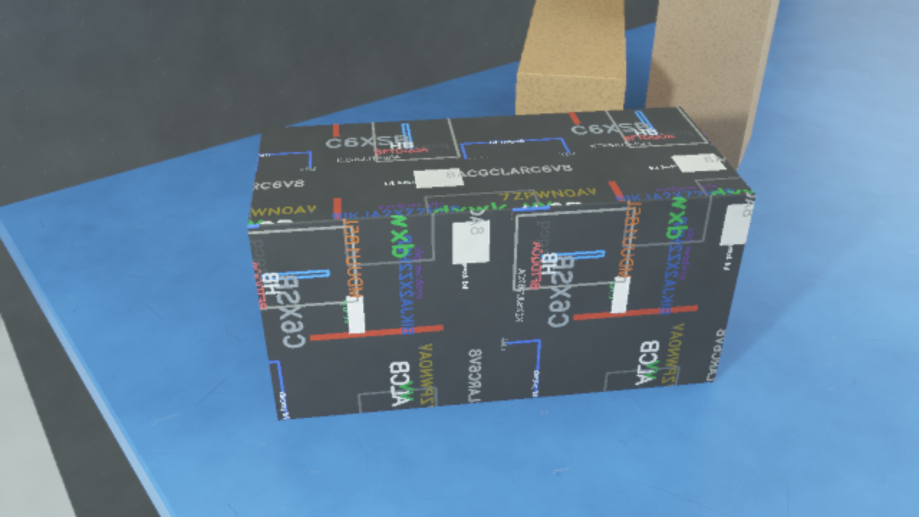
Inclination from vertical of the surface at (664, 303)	0°
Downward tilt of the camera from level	34°
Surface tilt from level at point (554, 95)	90°
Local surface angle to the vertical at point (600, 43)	90°
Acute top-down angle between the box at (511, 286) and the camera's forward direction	83°
